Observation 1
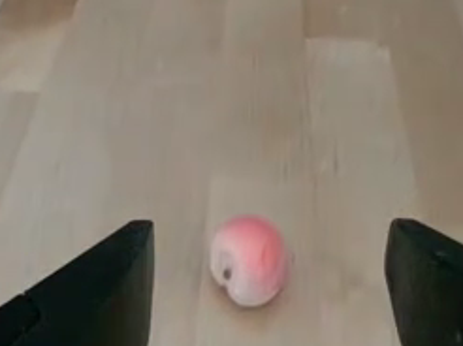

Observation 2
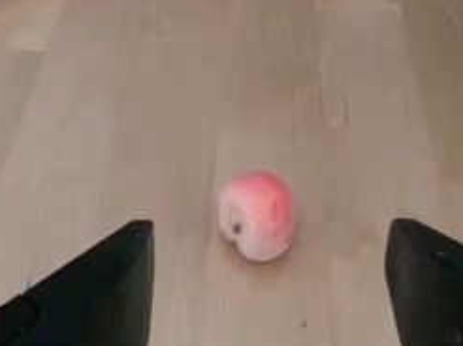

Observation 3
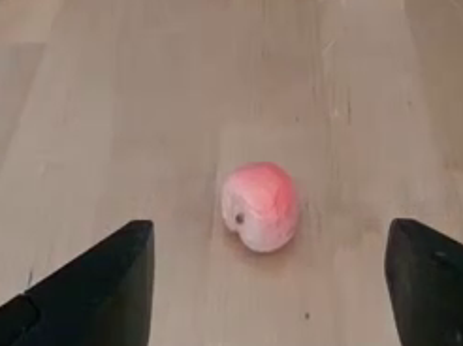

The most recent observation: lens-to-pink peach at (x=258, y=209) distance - 0.219 meters
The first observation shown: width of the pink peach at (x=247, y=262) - 0.029 meters
